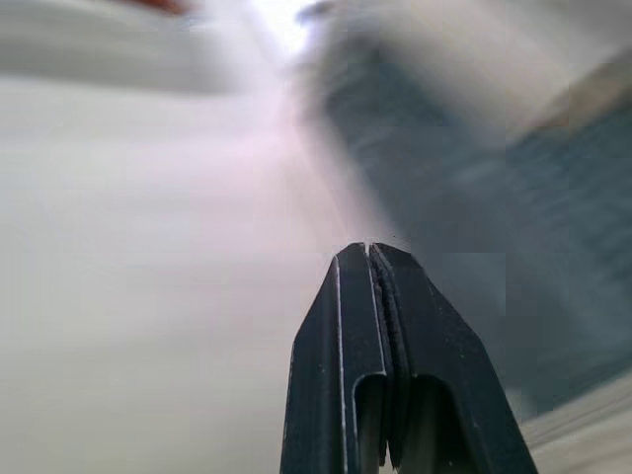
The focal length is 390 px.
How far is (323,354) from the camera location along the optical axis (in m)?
0.062

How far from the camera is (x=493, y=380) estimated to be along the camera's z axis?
60 mm

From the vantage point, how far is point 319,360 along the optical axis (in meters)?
0.062

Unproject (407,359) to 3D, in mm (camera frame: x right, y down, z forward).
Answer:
(15, 19, 60)

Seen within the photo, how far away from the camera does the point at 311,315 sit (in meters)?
0.071

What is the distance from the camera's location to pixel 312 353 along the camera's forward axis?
0.208 feet

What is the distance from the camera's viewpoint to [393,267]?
77 mm

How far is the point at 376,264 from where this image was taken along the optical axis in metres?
0.081

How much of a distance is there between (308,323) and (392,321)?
15mm

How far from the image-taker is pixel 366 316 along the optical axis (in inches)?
2.66

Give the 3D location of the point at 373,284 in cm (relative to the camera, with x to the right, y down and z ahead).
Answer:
(1.2, 0.9, 7.5)

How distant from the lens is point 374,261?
0.082 metres

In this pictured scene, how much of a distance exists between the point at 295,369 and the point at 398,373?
0.64 inches

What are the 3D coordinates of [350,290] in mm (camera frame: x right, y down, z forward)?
(7, 10, 73)
